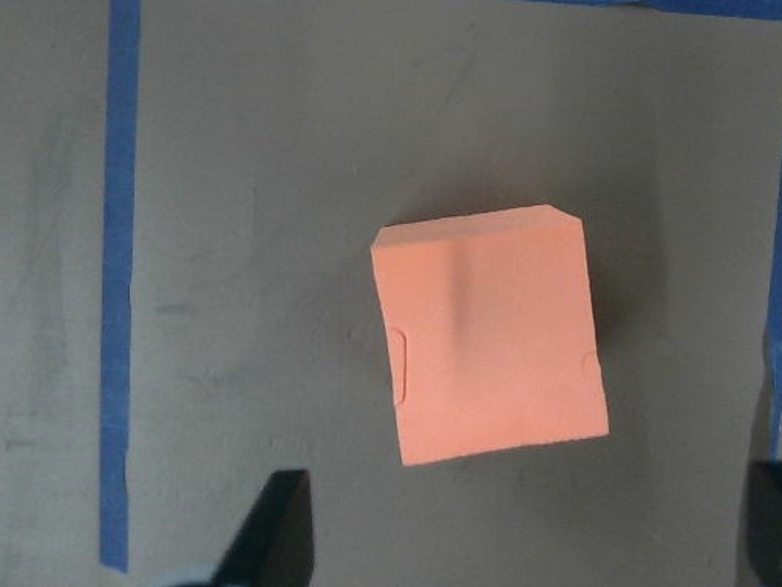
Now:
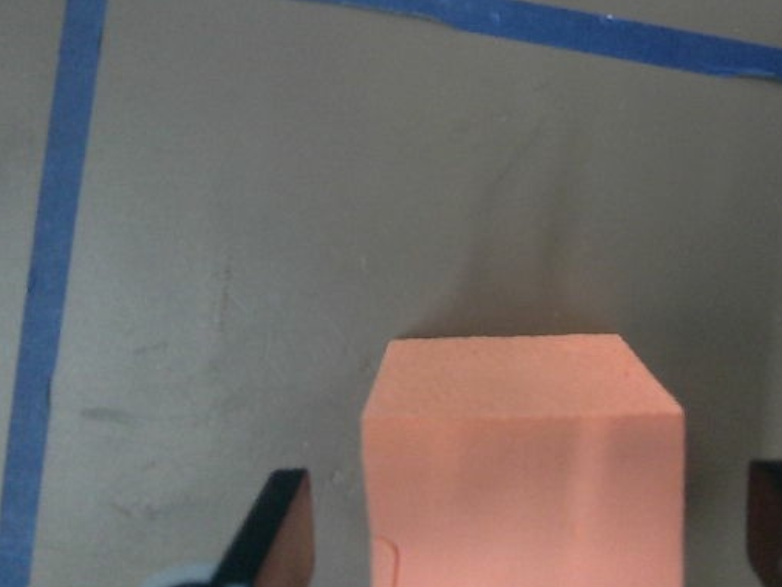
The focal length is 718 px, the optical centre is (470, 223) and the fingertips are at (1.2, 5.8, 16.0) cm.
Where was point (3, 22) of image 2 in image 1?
[63, 19]
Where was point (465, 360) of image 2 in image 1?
[437, 226]
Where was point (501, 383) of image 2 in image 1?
[463, 230]
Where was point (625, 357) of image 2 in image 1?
[549, 211]
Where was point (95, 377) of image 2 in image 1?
[162, 281]
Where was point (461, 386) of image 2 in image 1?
[436, 232]
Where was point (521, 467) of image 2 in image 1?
[481, 269]
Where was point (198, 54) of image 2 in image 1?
[214, 29]
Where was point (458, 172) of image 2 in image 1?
[416, 96]
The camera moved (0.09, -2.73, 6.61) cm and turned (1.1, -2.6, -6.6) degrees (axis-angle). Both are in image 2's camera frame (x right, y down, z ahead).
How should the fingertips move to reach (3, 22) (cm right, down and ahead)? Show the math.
Match in image 1: (63, 19)
Lens distortion: small
Corrected for the turn = (63, 19) rotated by (-1.1, 2.6, 6.6) degrees = (131, -4)
Shift in x = 131 - 3 = 128 px
Pixels from centre = 131 - 470 = -339 px
Depth = (focal length * move right - pixels from centre * move ahead) / shift = (718 * 0.09 - (-339) * 6.61) / 128 = (64.62 - (-2240.79)) / 128 = 2305.41 / 128 = 18.0 cm
Right of the camera = (x - centre x) * depth / focal length = (3 - 470) * 18.0 / 718 = -11.7 cm
Down from the camera = (y - centre y) * depth / focal length = (22 - 223) * 18.0 / 718 = -5.0 cm
From the fingertips = (right, down, depth) - fingertips = (-11.7, -5.0, 18.0) - (1.2, 5.8, 16.0) = (-12.9, -10.8, 2.0) cm
Would closing now pinch that exact spot? no
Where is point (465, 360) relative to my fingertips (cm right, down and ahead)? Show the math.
Match in image 1: (437, 226)
Lens distortion: small
Corrected for the turn = (437, 226) rotated by (-1.1, 2.6, 6.6) degrees = (469, 238)
Shift in y = 238 - 360 = -122 px
Pixels from centre = 238 - 223 = 15 px
Depth = (focal length * move down - pixels from centre * move ahead) / shift = (718 * (-2.73) - 15 * 6.61) / (-122) = (-1960.14 - 99.15) / (-122) = -2059.29 / (-122) = 16.9 cm
Right of the camera = (x - centre x) * depth / focal length = (465 - 470) * 16.9 / 718 = -0.1 cm
Down from the camera = (y - centre y) * depth / focal length = (360 - 223) * 16.9 / 718 = 3.2 cm
From the fingertips = (right, down, depth) - fingertips = (-0.1, 3.2, 16.9) - (1.2, 5.8, 16.0) = (-1.3, -2.6, 0.9) cm
Would closing now pinch that exact spot? no
